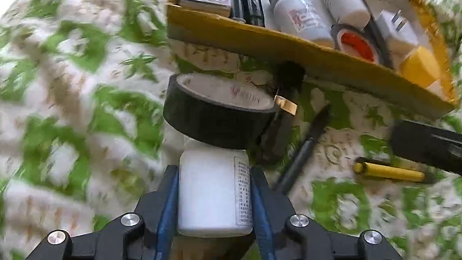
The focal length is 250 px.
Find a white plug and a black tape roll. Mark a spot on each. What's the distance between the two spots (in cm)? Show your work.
White plug: at (395, 29), depth ≈ 20.3 cm
Black tape roll: at (213, 110), depth ≈ 10.3 cm
Gap in the image plane ≈ 21.1 cm
Depth gap = 20.3 - 10.3 = 10.0 cm
Straight-line distance = √(gap in the image plane² + depth gap²) = √(21.1² + 10.0²) = 23.3 cm
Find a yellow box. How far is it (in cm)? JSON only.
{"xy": [188, 25], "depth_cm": 16.0}
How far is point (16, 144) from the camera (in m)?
0.105
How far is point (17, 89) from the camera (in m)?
0.116
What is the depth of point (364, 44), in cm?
19.6
